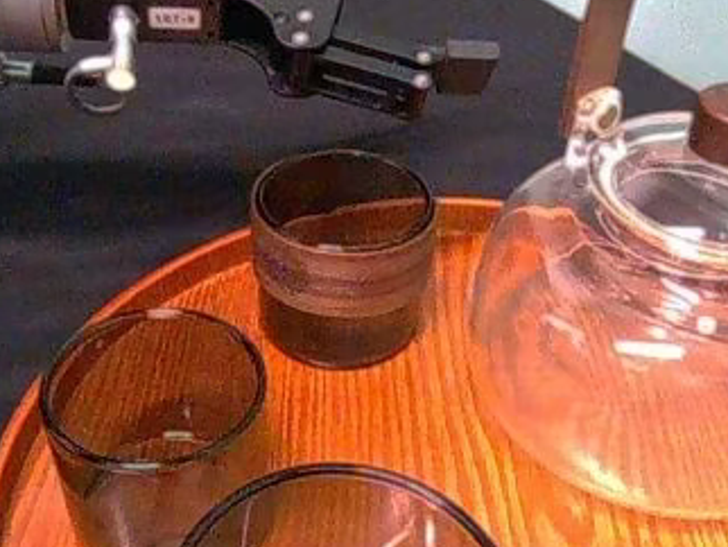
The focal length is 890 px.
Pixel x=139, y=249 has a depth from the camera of 41 cm.
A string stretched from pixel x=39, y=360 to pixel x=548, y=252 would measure 20 cm.
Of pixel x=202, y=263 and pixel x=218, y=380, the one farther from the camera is pixel x=202, y=263.
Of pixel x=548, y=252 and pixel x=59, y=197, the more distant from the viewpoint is pixel x=59, y=197.
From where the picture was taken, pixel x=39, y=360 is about 35 cm away.
